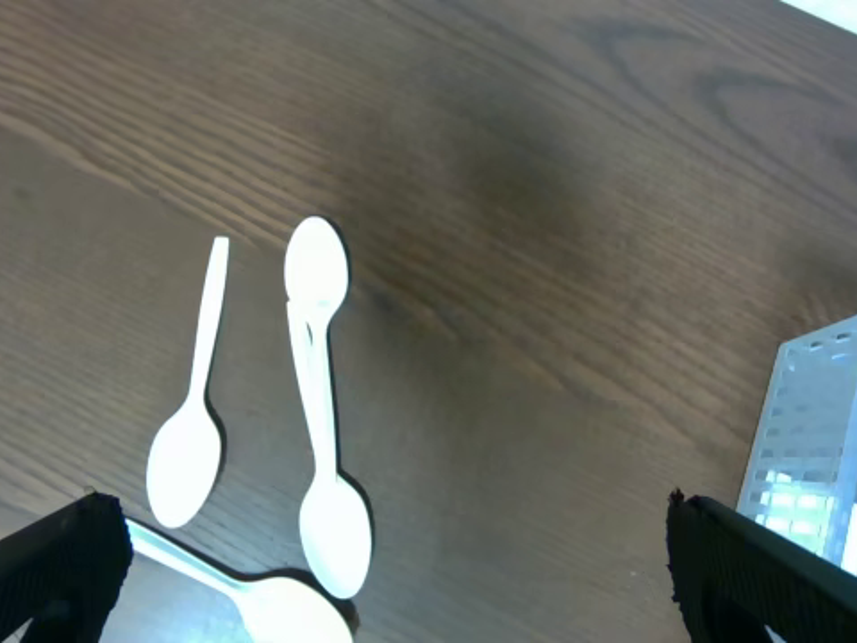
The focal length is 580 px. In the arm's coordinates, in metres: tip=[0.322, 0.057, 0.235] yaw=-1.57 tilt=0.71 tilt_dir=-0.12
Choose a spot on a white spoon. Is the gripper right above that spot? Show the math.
White spoon: pixel (334, 509)
Spot straight below the gripper: (345, 487)
Offset right in the image ≈ -0.006 m
Offset up in the image ≈ -0.013 m
Image right, in the arm's axes = (cos(yaw), sin(yaw)) = (cos(-1.57), sin(-1.57)) = (0.001, -1.000)
Image up, in the arm's axes = (-sin(yaw), cos(yaw)) = (1.000, 0.001)
Move = offset right * image right + offset up * image up = -0.006 * (0.001, -1.000) + (-0.013) * (1.000, 0.001) = (-0.013, 0.006) m
Target = tip + move = (0.322, 0.057) + (-0.013, 0.006) = (0.309, 0.063) m
Distance to move = sqrt((-0.013)^2 + 0.006^2) = 0.014 m
Lined up (within 0.02 m)? 0.014 < 0.02, so yes
